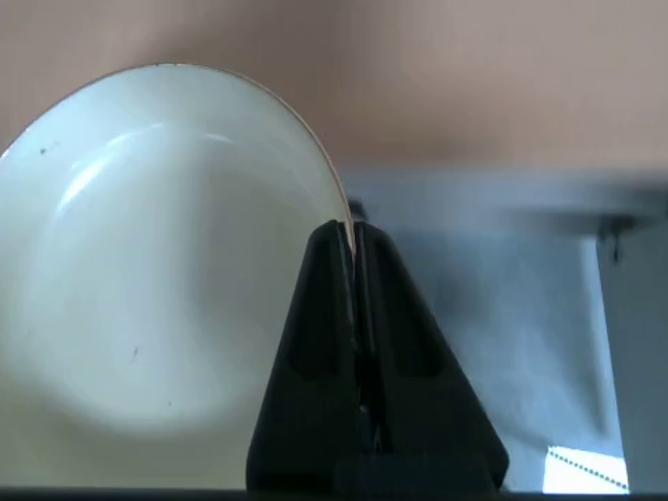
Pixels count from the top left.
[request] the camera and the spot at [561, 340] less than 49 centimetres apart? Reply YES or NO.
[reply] NO
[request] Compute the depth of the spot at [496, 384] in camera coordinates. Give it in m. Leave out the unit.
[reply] 0.926
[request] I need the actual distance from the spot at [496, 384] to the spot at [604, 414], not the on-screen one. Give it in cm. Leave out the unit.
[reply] 19.4
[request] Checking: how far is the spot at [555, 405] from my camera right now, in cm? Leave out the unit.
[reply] 89.2
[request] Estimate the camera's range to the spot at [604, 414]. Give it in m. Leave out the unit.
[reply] 0.868
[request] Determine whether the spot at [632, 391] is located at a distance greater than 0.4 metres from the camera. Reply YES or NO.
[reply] YES
